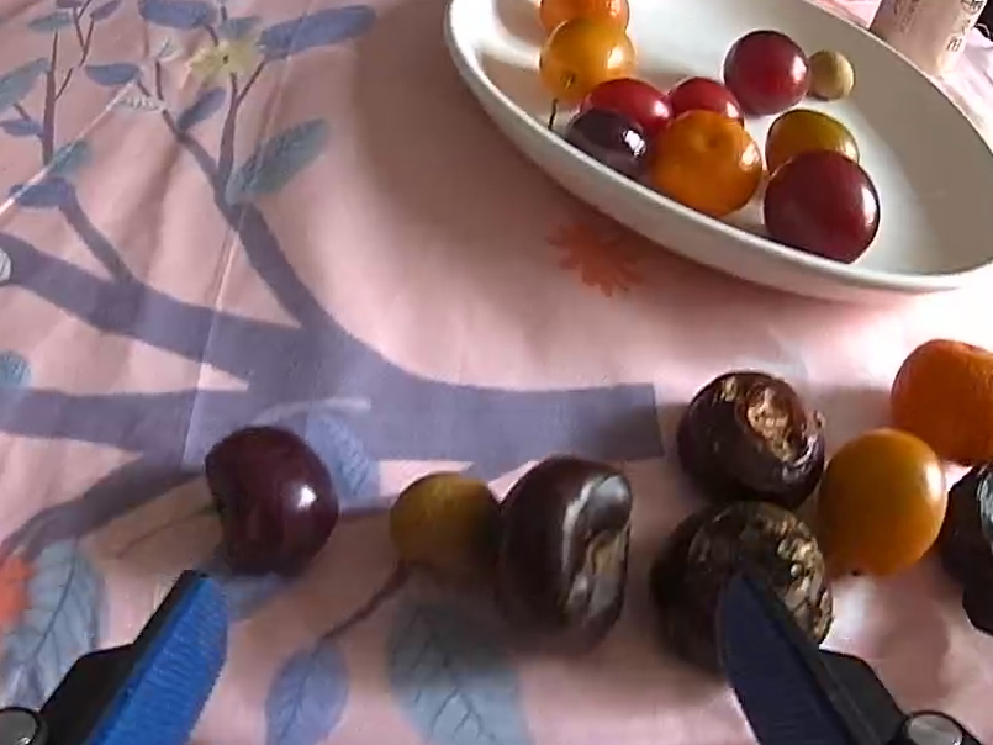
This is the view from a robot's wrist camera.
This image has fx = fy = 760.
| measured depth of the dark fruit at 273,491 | 0.147 m |
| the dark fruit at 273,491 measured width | 0.025 m |
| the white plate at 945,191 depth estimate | 0.288 m |
